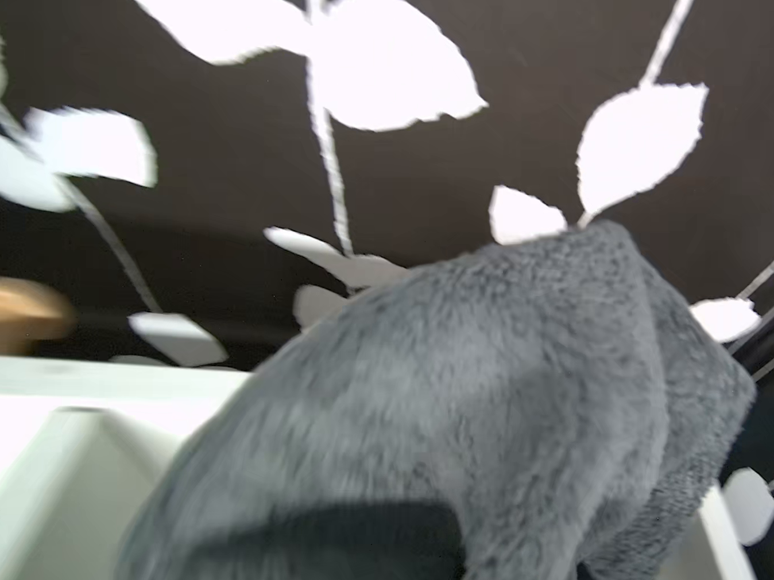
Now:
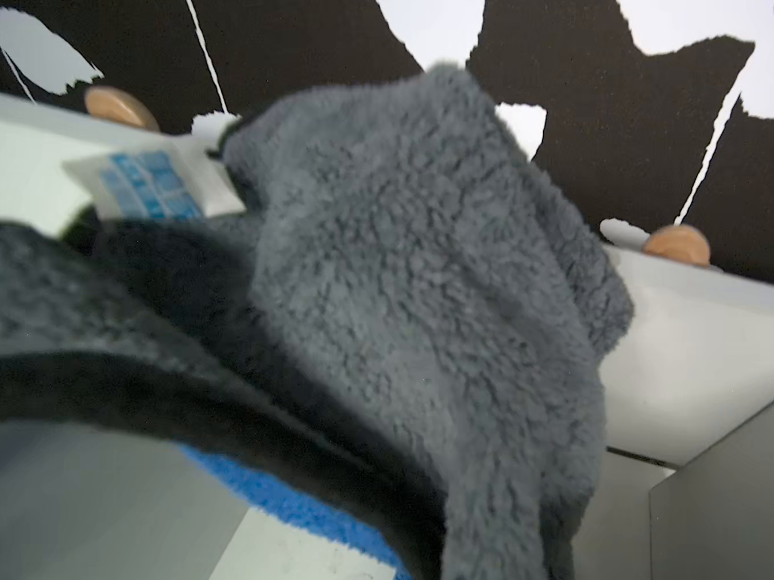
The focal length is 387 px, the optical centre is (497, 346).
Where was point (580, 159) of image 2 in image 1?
[201, 173]
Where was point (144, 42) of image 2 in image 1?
out of view
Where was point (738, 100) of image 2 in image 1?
[321, 113]
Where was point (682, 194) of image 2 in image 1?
[326, 204]
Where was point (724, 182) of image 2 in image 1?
[358, 190]
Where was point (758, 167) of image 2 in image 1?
[379, 175]
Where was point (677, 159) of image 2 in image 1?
[301, 170]
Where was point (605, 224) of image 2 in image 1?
[270, 237]
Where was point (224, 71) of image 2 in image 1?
out of view
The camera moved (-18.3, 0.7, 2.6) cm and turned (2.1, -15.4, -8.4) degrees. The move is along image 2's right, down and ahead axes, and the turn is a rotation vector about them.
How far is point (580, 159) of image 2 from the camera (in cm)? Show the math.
In image 1: (201, 173)
Lens distortion: small, but non-square pixels can throw off triangulation
Estimated depth ~ 30.9 cm
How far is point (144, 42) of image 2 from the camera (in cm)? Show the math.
In image 1: out of view, so can't triangulate
Estimated depth ~ 32.0 cm
